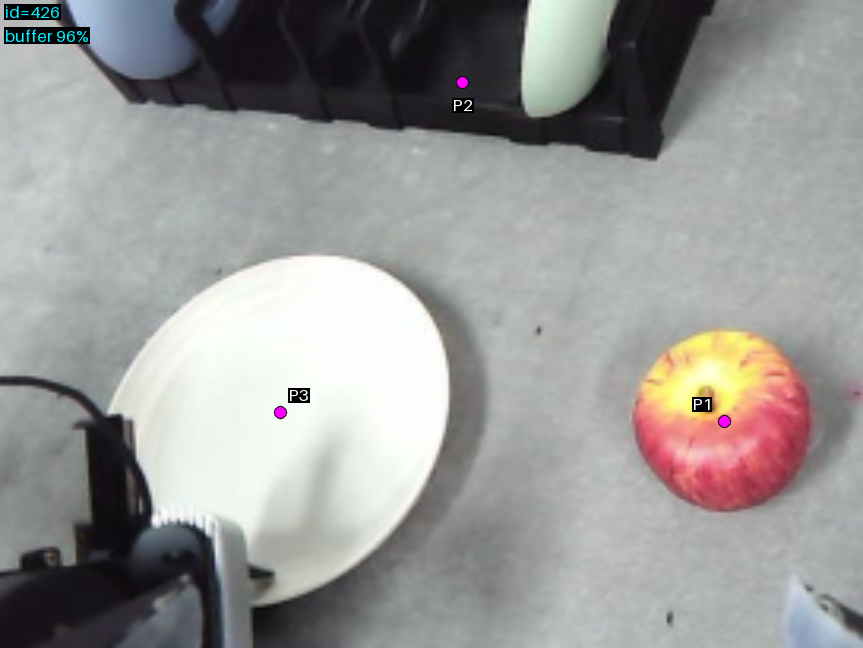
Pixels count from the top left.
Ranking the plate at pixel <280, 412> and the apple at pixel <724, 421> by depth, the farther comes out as the plate.
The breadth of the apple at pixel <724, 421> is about 72 millimeters.
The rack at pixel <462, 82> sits 528 millimeters from the camera.
